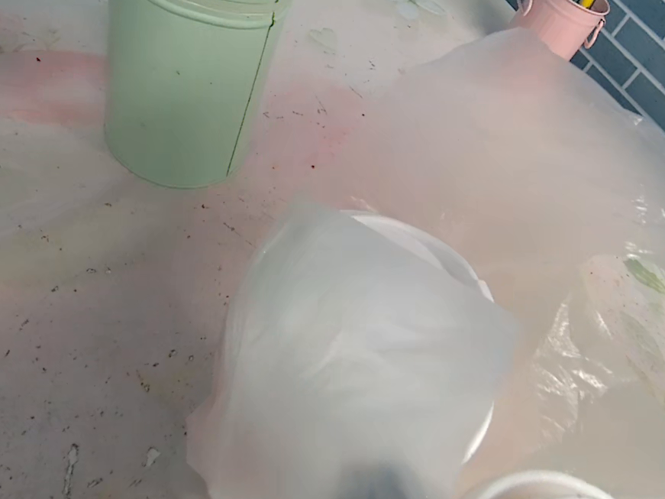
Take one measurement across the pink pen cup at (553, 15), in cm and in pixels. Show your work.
True span ≈ 10.3 cm
Opposite edges: (518, 3), (598, 32)
Span in the image = √((598 - 518)² + (32 - 3)²) = 85 px
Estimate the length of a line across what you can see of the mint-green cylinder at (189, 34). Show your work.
True span ≈ 9.8 cm
Opposite edges: (108, 34), (277, 36)
Span in the image = √((277 - 108)² + (36 - 34)²) = 169 px
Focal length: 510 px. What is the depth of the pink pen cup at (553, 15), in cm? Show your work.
Distance = focal length × true span / span in the image = 510 × 10.3 / 85 = 61.8 cm
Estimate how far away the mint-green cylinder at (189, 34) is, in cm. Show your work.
Distance = focal length × true span / span in the image = 510 × 9.8 / 169 = 29.6 cm
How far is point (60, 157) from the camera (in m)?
0.35
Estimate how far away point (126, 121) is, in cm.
33.8
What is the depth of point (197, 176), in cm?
37.2
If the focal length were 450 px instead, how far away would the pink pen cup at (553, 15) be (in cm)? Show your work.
Distance = focal length × true span / span in the image = 450 × 10.3 / 85 = 54.5 cm
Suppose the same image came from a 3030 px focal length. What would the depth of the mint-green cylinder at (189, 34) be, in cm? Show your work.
Distance = focal length × true span / span in the image = 3030 × 9.8 / 169 = 175.7 cm
